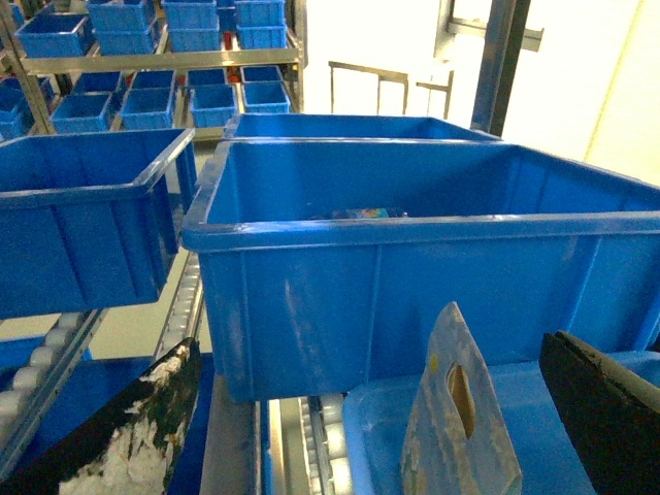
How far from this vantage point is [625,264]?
1.219 feet

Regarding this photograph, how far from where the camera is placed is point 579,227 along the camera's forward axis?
0.334m

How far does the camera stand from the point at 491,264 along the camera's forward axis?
339 millimetres

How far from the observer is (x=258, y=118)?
2.875 feet

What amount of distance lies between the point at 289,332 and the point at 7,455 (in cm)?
29.9

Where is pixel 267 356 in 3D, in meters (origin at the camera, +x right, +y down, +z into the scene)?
(-0.060, 0.083, 0.340)

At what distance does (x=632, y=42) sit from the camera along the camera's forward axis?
4.111 ft

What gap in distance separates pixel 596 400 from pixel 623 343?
0.419m

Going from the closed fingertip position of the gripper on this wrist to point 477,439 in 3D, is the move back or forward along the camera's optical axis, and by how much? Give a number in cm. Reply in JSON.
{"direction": "forward", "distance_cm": 9.1}

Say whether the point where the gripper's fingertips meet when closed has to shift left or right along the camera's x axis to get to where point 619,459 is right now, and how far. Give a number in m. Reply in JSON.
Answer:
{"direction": "right", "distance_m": 0.044}

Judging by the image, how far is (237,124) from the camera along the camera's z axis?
75.7 centimetres

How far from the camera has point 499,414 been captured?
182 millimetres

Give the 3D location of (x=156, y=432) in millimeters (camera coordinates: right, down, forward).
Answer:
(-35, 34, 78)

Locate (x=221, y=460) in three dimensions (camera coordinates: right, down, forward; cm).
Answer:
(-9.1, 15.7, 31.4)

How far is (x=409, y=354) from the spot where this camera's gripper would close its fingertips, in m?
0.280

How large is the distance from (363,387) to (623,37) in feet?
4.825

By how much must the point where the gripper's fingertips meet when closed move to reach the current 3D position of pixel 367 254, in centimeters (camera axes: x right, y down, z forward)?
(1.1, -2.4, 20.9)

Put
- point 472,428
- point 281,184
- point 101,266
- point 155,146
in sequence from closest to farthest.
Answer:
point 472,428, point 101,266, point 281,184, point 155,146

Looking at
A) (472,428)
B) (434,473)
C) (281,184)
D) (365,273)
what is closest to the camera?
(472,428)

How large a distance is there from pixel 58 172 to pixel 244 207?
49.1 cm

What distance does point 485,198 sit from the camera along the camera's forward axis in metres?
0.701

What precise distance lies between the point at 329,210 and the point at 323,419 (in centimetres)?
34.6

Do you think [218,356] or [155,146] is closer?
[218,356]

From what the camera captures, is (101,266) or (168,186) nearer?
(101,266)

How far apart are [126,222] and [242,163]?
0.569ft

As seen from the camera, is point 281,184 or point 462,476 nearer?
point 462,476

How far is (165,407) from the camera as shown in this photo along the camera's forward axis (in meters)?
0.081
